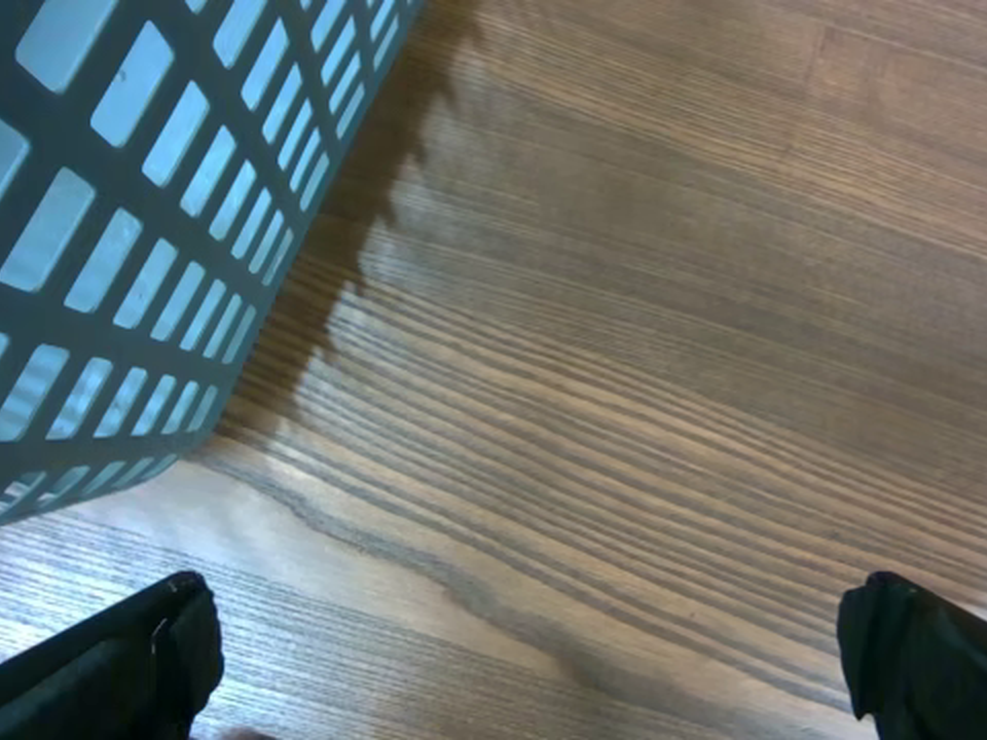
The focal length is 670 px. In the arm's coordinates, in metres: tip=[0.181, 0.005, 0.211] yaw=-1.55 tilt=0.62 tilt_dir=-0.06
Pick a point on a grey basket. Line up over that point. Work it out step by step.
Grey basket: at (116, 132)
Where the gripper would land: (514, 517)
Error right in the image ≈ -0.093 m
Error up in the image ≈ 0.094 m
Image right, in the arm's axes = (cos(yaw), sin(yaw)) = (cos(-1.55), sin(-1.55)) = (0.021, -1.000)
Image up, in the arm's axes = (-sin(yaw), cos(yaw)) = (1.000, 0.021)
Move = error right × image right + error up × image up = -0.093 × (0.021, -1.000) + 0.094 × (1.000, 0.021) = (0.092, 0.095) m
Goal = tip + move = (0.181, 0.005) + (0.092, 0.095) = (0.273, 0.100) m
Length of the move = √(0.092² + 0.095²) = 0.132 m
Lined up to begin with (within 0.02 m)? 0.132 ≥ 0.02, so no
